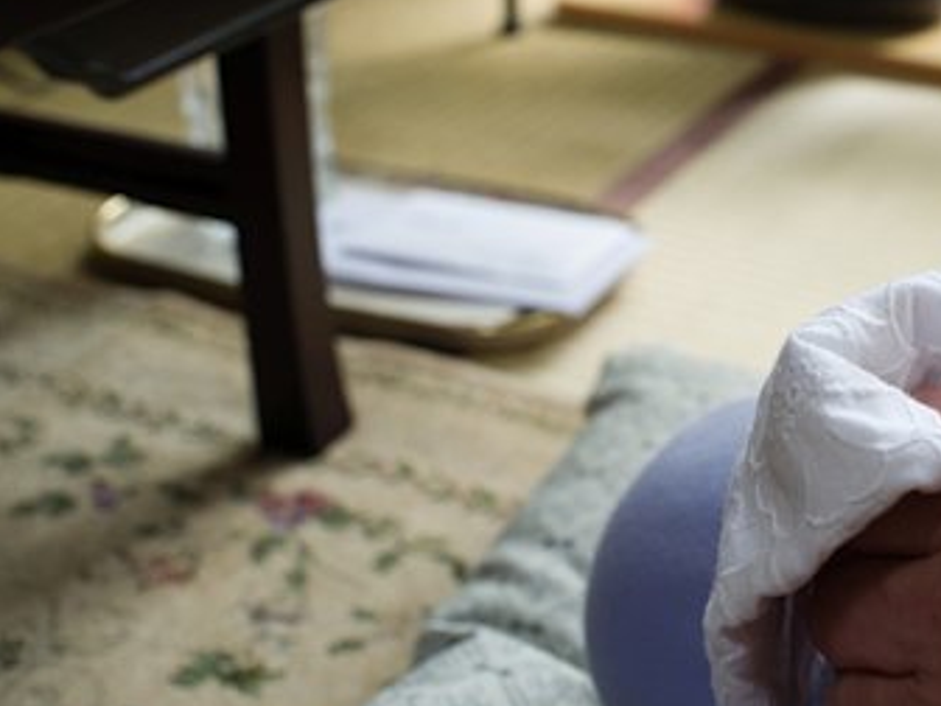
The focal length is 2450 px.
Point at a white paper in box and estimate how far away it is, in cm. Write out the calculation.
Position in the image: (474, 247)
Edge pixels: (323, 231), (634, 264)
Span in pixels = sqrt((634 - 323)^2 + (264 - 231)^2) = 313 px
True span ≈ 18.9 cm
Distance from the camera = focal length * true span / span in pixels = 2450 * 18.9 / 313 = 147.9 cm
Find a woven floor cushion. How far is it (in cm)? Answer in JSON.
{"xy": [488, 656], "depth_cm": 111.4}
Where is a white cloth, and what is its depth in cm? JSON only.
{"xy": [858, 460], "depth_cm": 80.0}
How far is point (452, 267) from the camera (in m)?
1.461
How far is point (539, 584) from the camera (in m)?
1.167
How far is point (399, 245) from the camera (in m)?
1.480
